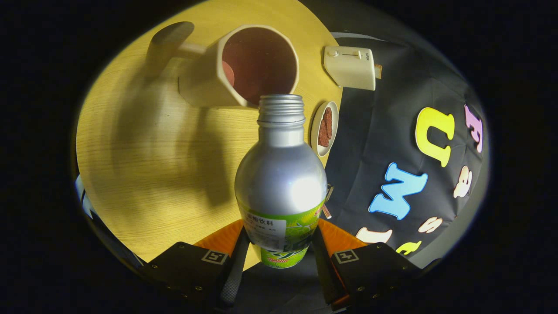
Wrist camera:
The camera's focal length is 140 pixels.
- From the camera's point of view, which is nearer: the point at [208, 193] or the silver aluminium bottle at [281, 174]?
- The silver aluminium bottle at [281, 174], by the look of it.
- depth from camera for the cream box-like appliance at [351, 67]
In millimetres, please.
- Its depth is about 286mm.
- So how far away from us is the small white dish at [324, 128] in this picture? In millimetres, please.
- Roughly 467mm.
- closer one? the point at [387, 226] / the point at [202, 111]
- The point at [202, 111].
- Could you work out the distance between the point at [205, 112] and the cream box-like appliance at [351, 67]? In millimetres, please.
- Around 402mm, point to point.
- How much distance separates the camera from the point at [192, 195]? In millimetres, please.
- 201mm or so.
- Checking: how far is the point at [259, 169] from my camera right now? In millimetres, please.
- I'd estimate 78mm.
